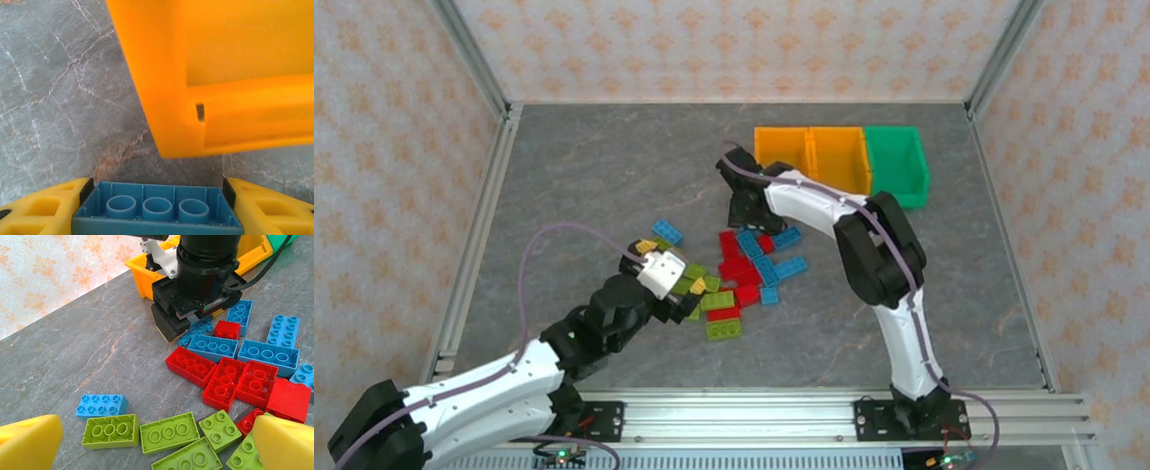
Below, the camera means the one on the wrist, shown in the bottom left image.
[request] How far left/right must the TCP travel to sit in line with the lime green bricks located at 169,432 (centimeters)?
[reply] From here, 1.4cm right.
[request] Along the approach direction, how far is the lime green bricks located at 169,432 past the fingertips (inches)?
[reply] The lime green bricks located at 169,432 is 3.5in ahead.
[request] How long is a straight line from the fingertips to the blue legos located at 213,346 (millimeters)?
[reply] Estimated at 204mm.
